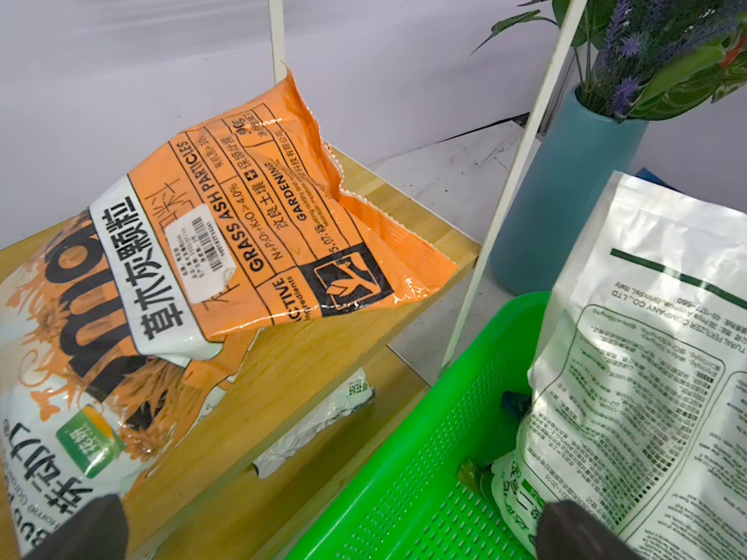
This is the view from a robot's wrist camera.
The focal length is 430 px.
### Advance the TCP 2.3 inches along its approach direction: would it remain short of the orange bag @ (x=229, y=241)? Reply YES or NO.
YES

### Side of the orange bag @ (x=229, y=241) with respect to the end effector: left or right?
Left

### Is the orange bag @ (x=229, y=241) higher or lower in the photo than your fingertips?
Higher

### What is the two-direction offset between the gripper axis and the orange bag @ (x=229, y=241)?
1.6 inches to the left, 1.0 inches up

